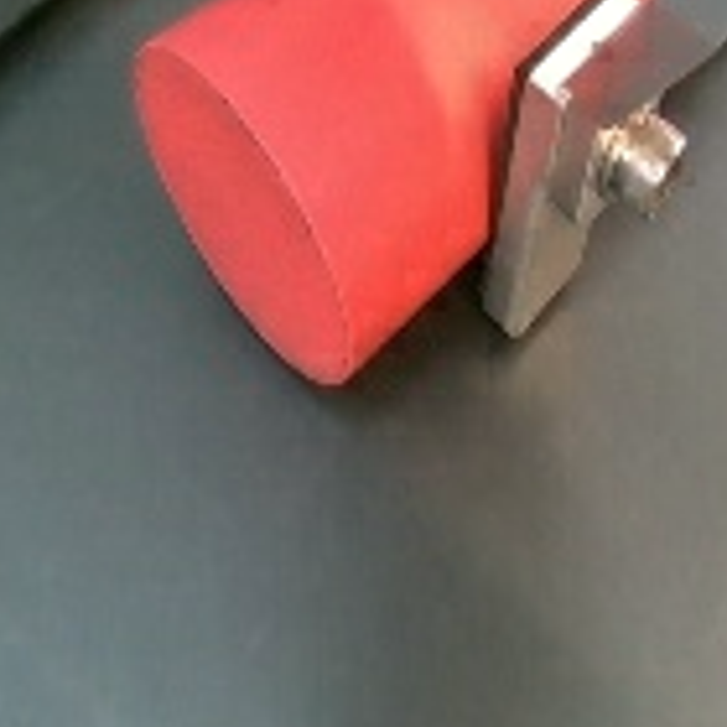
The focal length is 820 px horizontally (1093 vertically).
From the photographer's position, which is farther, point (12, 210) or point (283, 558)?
point (12, 210)

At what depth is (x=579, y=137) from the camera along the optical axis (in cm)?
11.0

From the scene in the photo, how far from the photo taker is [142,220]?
15.1cm

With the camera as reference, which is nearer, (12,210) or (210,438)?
(210,438)

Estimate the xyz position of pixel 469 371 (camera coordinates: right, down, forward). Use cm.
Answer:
(1.8, 0.1, 13.7)

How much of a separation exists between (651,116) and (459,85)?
3.0 centimetres

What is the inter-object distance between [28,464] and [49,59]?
0.078 meters

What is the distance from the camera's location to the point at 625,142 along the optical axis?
0.366 feet

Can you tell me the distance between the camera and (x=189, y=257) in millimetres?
147

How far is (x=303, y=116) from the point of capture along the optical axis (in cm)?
11.7

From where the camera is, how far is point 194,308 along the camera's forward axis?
0.465 feet

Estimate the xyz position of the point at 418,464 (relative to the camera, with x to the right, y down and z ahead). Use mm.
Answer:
(9, 12, 128)

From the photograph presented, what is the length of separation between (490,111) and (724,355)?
5.1 centimetres

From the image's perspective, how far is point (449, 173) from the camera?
126 millimetres

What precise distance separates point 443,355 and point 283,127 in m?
0.042

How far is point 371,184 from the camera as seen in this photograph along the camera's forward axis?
119 mm

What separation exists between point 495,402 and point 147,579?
5.8cm

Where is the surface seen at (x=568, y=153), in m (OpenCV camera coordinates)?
(0.028, -0.022, 0.111)

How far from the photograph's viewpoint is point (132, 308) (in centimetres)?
14.2

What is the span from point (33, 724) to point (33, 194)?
3.06 inches

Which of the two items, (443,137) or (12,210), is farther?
(12,210)
